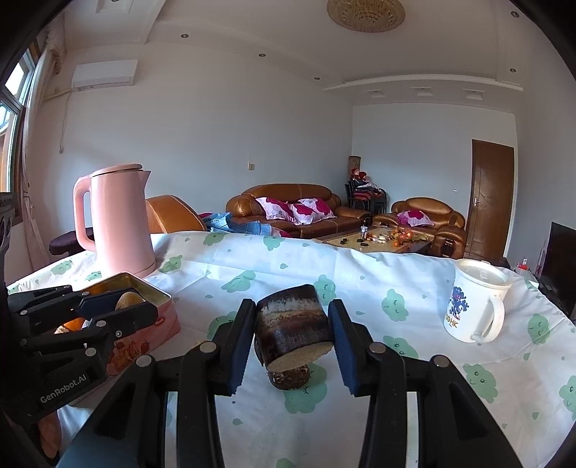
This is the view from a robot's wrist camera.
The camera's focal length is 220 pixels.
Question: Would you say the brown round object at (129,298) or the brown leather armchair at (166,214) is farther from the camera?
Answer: The brown leather armchair

